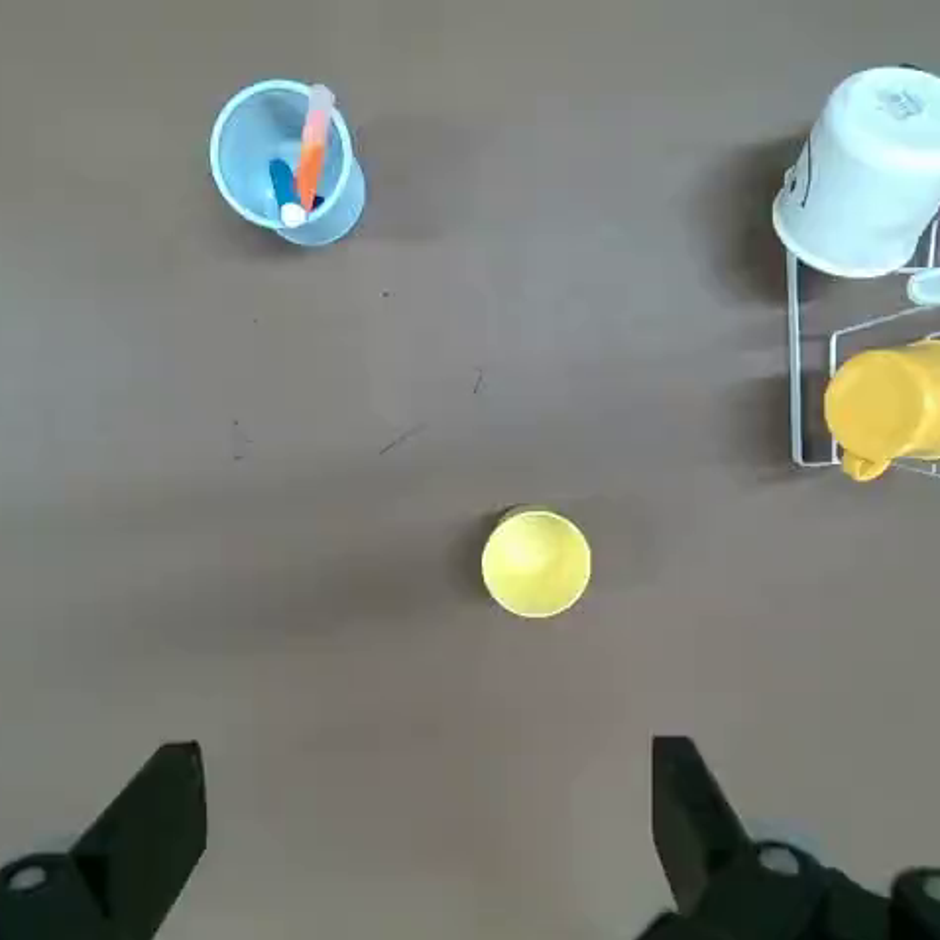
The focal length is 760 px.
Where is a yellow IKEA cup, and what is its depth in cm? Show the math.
Location: (917, 402)
Edges: (894, 349), (926, 459)
Apparent span = √((926 − 894)² + (459 − 349)²) = 115 px
Real span ≈ 7.1 cm
Distance from the camera = focal length × real span / apparent span = 760 × 7.1 / 115 = 46.9 cm
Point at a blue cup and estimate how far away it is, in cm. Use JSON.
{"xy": [258, 128], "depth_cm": 50.8}
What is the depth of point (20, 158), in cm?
57.2
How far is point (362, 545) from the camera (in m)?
0.619
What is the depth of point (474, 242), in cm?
57.8
